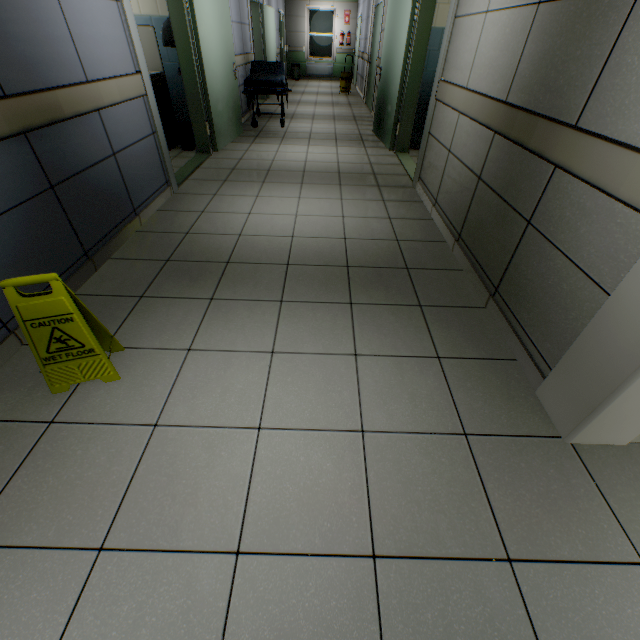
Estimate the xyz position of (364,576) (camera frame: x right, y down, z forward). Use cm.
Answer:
(16, 91, 113)

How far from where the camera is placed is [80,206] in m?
2.35

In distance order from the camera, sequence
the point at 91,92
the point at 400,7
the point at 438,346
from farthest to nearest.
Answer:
the point at 400,7 → the point at 91,92 → the point at 438,346

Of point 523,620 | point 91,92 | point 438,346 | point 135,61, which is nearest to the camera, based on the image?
point 523,620

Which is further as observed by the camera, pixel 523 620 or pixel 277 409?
pixel 277 409

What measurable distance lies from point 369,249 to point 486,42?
177cm

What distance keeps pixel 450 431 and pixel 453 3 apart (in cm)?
392

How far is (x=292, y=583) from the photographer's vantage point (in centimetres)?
111

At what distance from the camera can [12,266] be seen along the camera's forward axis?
1848 millimetres

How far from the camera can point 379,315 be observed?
2.21m

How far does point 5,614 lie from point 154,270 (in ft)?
6.74

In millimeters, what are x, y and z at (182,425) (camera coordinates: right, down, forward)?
(-666, 511, 1551)

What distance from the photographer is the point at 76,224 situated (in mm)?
2322

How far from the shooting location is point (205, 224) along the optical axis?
320 cm

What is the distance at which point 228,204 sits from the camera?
360cm

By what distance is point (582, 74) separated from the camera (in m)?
1.53

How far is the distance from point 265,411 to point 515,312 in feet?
5.32

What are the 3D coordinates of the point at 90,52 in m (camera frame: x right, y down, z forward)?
(-1.72, -2.01, 2.40)

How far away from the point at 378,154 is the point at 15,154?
15.8 feet

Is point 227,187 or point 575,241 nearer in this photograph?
point 575,241

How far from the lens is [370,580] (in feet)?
3.69

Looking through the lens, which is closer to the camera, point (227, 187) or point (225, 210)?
point (225, 210)

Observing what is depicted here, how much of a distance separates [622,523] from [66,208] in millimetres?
3504
